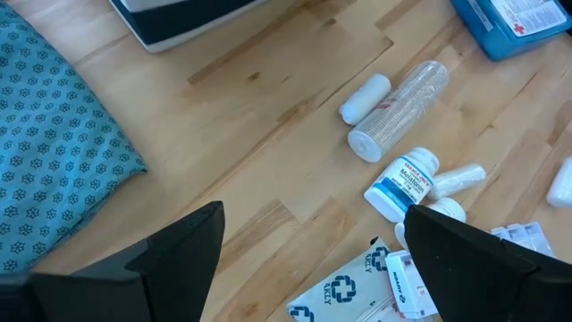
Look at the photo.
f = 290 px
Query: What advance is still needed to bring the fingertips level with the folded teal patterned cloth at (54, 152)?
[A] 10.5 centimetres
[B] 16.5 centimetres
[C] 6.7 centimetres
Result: B
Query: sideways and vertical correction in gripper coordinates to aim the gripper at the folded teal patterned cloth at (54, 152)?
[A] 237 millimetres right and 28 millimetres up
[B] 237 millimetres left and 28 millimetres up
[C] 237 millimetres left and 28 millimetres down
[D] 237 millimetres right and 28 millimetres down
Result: C
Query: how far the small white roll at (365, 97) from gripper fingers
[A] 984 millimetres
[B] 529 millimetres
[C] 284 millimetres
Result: C
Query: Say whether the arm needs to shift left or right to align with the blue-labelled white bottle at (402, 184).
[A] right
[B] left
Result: A
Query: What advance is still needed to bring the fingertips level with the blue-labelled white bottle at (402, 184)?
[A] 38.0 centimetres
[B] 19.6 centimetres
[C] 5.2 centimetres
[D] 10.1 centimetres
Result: B
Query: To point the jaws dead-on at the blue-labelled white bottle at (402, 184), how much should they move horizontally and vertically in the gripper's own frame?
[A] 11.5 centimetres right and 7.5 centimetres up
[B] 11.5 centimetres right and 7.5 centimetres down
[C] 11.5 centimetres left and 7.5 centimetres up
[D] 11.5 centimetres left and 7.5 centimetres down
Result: B
